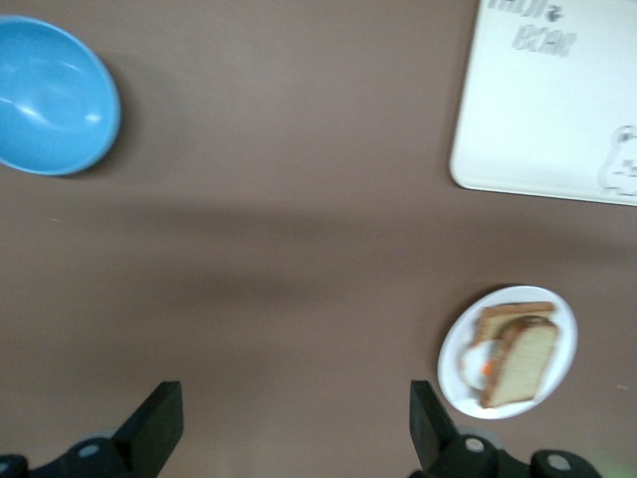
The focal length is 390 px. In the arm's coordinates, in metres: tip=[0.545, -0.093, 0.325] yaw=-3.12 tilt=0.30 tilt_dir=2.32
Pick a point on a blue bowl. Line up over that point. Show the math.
Blue bowl: at (58, 94)
Spot straight below the gripper: (259, 216)
Error right in the image ≈ -0.191 m
Error up in the image ≈ 0.141 m
Image right, in the arm's axes = (cos(yaw), sin(yaw)) = (cos(-3.12), sin(-3.12)) = (-1.000, -0.022)
Image up, in the arm's axes = (-sin(yaw), cos(yaw)) = (0.022, -1.000)
Move = error right × image right + error up × image up = -0.191 × (-1.000, -0.022) + 0.141 × (0.022, -1.000) = (0.194, -0.137) m
Target = tip + move = (0.545, -0.093) + (0.194, -0.137) = (0.739, -0.230) m
Distance to move = √(0.194² + (-0.137)²) = 0.237 m
Lined up to begin with (within 0.02 m)? 0.237 ≥ 0.02, so no
